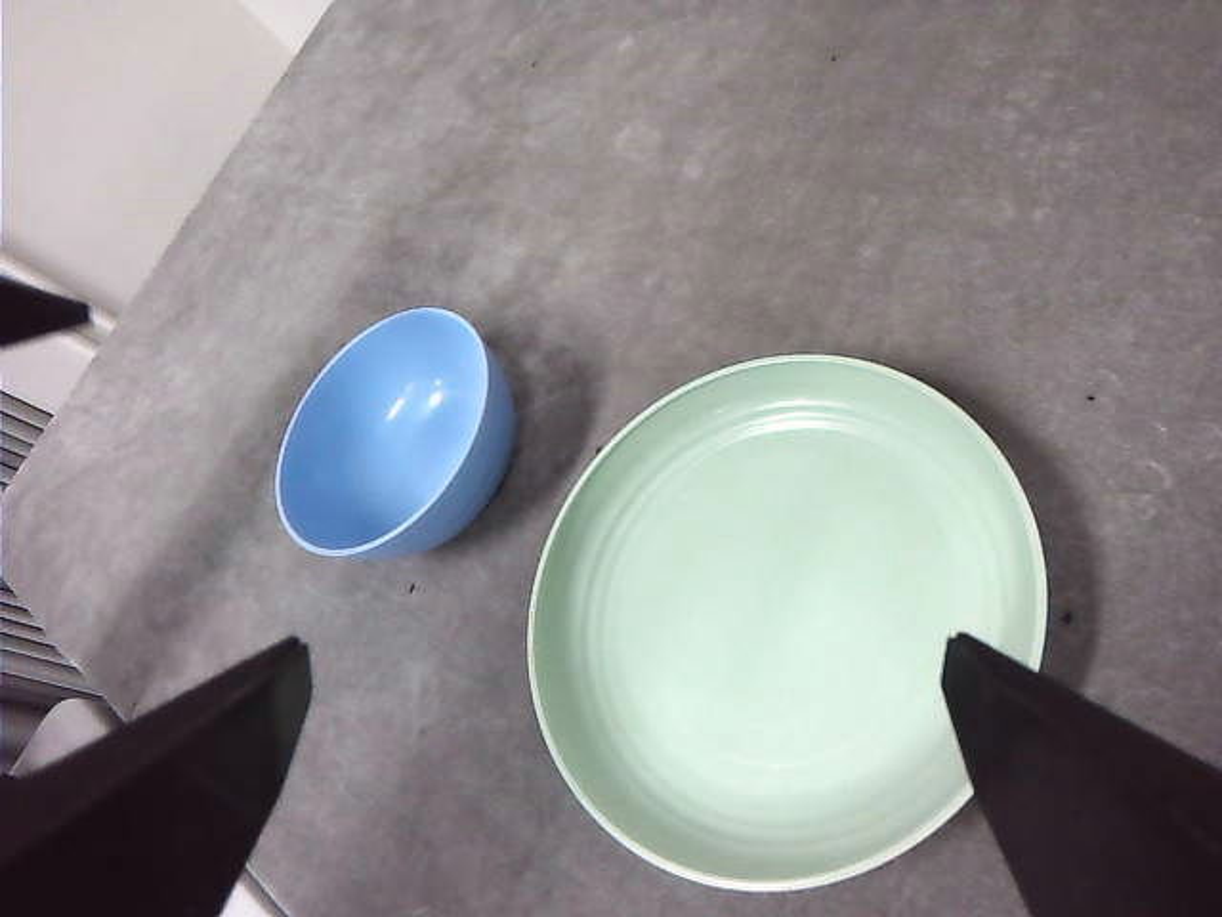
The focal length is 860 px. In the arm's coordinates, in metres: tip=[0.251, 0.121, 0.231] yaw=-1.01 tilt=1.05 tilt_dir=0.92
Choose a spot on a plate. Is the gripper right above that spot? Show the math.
Plate: at (787, 616)
Where the gripper would land: (971, 861)
Error right in the picture ≈ -0.047 m
Error up in the picture ≈ 0.087 m
Picture right, in the arm's axes = (cos(yaw), sin(yaw)) = (cos(-1.01), sin(-1.01)) = (0.532, -0.847)
Picture up, in the arm's axes = (-sin(yaw), cos(yaw)) = (0.847, 0.532)
Move = error right * picture right + error up * picture up = -0.047 * (0.532, -0.847) + 0.087 * (0.847, 0.532) = (0.049, 0.086) m
Goal = tip + move = (0.251, 0.121) + (0.049, 0.086) = (0.300, 0.207) m
Length of the move = sqrt(0.049^2 + 0.086^2) = 0.099 m
Lined up (within 0.02 m)? 0.099 >= 0.02, so no
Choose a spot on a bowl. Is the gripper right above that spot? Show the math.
Bowl: at (392, 434)
Where the gripper would land: (971, 861)
Error right in the picture ≈ -0.261 m
Error up in the picture ≈ 0.235 m
Picture right, in the arm's axes = (cos(yaw), sin(yaw)) = (cos(-1.01), sin(-1.01)) = (0.532, -0.847)
Picture up, in the arm's axes = (-sin(yaw), cos(yaw)) = (0.847, 0.532)
Move = error right * picture right + error up * picture up = -0.261 * (0.532, -0.847) + 0.235 * (0.847, 0.532) = (0.060, 0.346) m
Goal = tip + move = (0.251, 0.121) + (0.060, 0.346) = (0.311, 0.467) m
Length of the move = sqrt(0.060^2 + 0.346^2) = 0.351 m
Lined up (within 0.02 m)? 0.351 >= 0.02, so no
